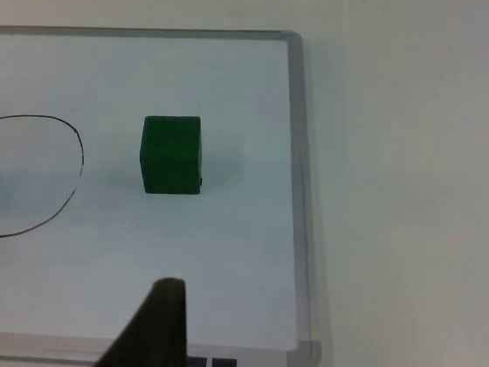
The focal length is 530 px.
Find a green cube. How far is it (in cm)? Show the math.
Pixel: (171, 139)
Edge pixels: (170, 116), (170, 193)
Span in pixels = 193 − 116 = 77 px
True span ≈ 6.7 cm
Distance = focal length × true span / span in pixels = 530 × 6.7 / 77 = 46.1 cm
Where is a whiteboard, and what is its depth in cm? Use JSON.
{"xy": [74, 277], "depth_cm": 42.1}
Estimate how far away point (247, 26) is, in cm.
62.9
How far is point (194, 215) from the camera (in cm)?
45.4
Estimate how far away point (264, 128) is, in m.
0.517
